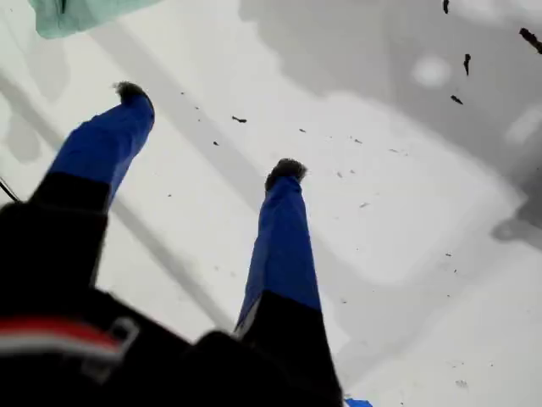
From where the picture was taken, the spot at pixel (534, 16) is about 15.5 cm away.
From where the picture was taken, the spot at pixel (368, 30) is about 18.5 cm away.
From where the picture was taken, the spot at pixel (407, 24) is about 17.7 cm away.
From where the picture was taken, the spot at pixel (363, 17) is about 18.3 cm away.
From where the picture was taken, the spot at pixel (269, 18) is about 20.0 cm away.
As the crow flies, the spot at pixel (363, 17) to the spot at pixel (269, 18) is 4.5 cm.
